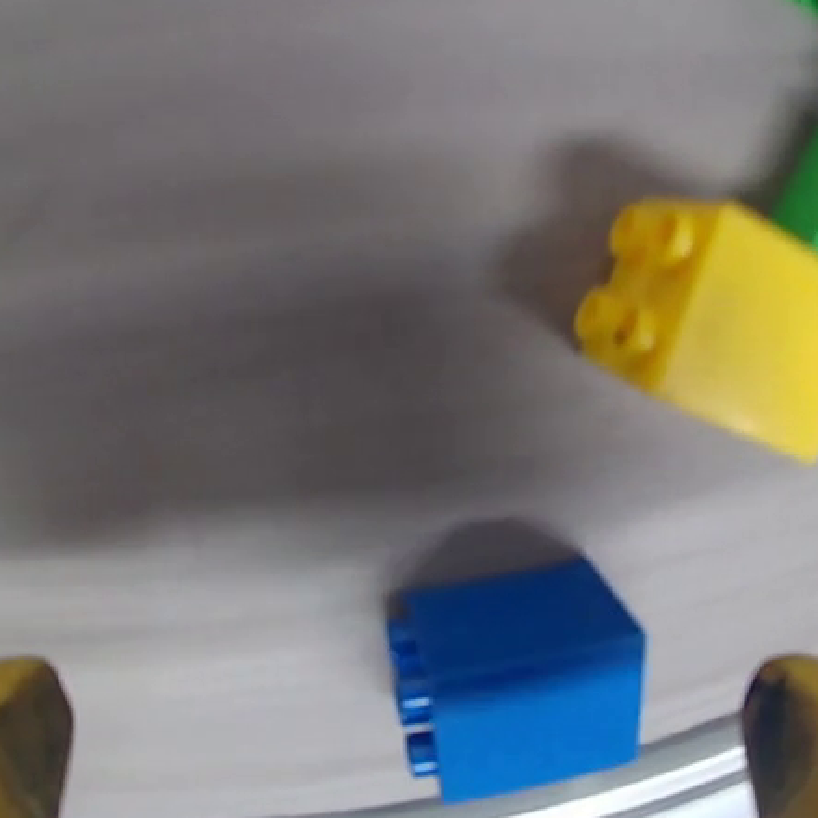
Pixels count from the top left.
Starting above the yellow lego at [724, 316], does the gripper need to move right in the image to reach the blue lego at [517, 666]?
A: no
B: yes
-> A
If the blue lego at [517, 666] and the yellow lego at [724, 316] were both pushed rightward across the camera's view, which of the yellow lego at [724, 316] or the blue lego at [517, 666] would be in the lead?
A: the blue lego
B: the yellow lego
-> B
